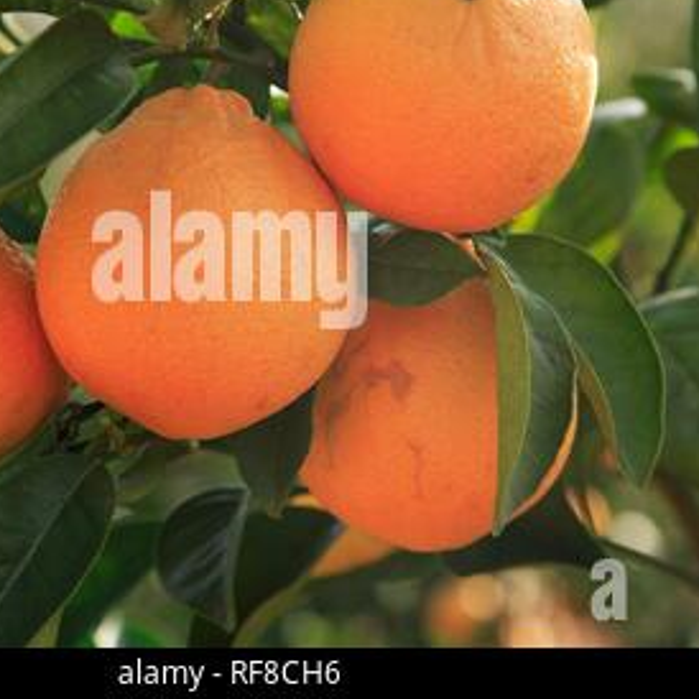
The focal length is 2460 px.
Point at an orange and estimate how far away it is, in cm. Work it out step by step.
Position in the image: (174, 327)
Endpoints: (179, 90), (192, 437)
Span in pixels = sqrt((192 - 179)^2 + (437 - 90)^2) = 347 px
True span ≈ 8.5 cm
Depth = focal length * true span / span in pixels = 2460 * 8.5 / 347 = 60.3 cm
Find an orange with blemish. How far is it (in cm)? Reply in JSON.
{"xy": [445, 77], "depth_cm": 59.3}
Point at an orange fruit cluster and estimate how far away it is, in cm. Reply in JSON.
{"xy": [174, 325], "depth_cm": 59.3}
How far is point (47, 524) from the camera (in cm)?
62.3
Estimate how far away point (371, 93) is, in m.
0.595
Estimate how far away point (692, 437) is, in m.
0.775
